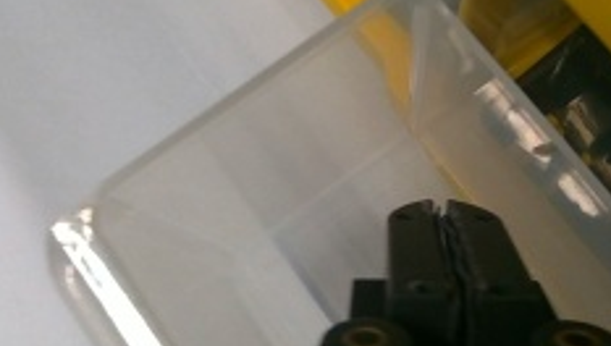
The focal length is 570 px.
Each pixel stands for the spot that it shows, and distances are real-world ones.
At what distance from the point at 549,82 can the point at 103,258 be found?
146 millimetres

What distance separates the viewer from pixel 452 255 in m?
0.088

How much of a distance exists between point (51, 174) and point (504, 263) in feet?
0.577

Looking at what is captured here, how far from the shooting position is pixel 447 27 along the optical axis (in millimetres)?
101

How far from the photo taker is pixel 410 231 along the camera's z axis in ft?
0.301

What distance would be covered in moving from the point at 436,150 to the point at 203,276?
8.8 cm

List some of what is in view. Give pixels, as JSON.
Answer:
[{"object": "clear drawer", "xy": [260, 205]}]

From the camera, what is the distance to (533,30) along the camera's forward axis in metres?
0.169

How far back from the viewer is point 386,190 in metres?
0.193

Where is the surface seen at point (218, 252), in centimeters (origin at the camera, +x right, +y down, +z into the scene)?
(-2.8, 2.7, 19.6)

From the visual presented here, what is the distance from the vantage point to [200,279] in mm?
194

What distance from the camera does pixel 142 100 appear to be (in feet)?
0.701

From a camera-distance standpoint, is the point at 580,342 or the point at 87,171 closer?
the point at 580,342

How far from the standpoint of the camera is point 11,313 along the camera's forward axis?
0.200m

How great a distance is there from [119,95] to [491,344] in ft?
0.580

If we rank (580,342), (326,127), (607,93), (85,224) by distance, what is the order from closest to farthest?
(580,342) < (85,224) < (607,93) < (326,127)

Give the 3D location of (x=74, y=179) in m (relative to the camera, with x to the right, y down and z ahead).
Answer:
(-0.079, 0.003, 0.209)

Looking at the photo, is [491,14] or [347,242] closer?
[491,14]
